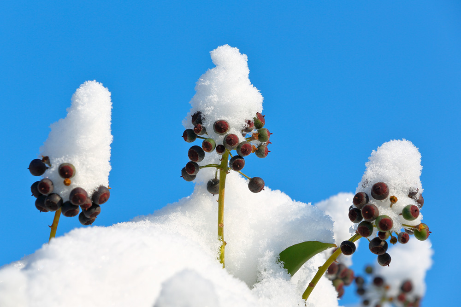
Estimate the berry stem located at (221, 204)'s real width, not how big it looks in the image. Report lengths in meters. Close to 0.003 m.
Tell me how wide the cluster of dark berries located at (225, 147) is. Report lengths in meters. Around 0.039 m, I'd say.
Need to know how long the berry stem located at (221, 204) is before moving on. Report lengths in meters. around 0.055 m
